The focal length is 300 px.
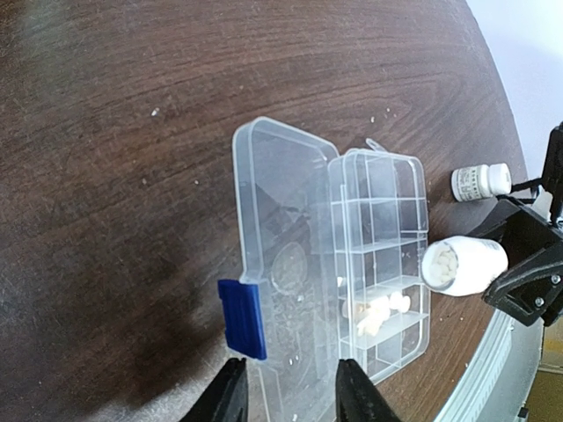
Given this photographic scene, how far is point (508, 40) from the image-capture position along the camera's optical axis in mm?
393

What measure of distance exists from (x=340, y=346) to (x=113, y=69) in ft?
0.546

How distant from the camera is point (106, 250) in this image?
94 mm

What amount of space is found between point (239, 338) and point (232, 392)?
21 millimetres

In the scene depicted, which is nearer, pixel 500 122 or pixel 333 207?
pixel 333 207

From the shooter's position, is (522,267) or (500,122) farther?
(500,122)

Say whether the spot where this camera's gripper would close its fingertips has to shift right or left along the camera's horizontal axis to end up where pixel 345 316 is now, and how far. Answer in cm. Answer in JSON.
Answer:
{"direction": "right", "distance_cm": 2.7}

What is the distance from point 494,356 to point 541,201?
257 millimetres

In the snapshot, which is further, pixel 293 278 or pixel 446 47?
pixel 446 47

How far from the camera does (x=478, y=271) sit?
13.1 cm

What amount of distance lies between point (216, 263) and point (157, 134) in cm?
5.8

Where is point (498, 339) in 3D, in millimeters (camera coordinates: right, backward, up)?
(289, -316, -165)

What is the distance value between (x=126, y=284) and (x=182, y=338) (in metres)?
0.031

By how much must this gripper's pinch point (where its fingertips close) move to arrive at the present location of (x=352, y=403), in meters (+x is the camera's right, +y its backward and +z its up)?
(0.016, 0.025, 0.004)

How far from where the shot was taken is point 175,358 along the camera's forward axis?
0.105 m

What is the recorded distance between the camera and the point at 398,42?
0.681 feet

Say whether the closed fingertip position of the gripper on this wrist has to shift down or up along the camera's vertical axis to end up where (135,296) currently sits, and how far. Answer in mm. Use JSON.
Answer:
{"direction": "up", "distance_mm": 24}

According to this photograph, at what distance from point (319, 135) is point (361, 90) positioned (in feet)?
0.179

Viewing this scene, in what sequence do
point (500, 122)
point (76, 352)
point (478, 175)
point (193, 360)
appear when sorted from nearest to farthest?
point (76, 352), point (193, 360), point (478, 175), point (500, 122)

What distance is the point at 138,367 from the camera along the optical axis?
0.316 feet

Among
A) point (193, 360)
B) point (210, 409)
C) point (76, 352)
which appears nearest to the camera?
point (210, 409)

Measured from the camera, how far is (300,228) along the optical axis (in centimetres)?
13.7

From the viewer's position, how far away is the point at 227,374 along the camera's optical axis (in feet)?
0.258

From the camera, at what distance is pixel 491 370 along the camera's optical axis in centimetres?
30.3

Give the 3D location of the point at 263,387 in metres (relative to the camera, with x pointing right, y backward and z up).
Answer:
(-0.012, -0.123, -0.078)

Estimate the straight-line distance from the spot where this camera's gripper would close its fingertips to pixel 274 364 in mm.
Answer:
35

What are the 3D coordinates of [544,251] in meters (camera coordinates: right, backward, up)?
(0.164, -0.141, -0.020)
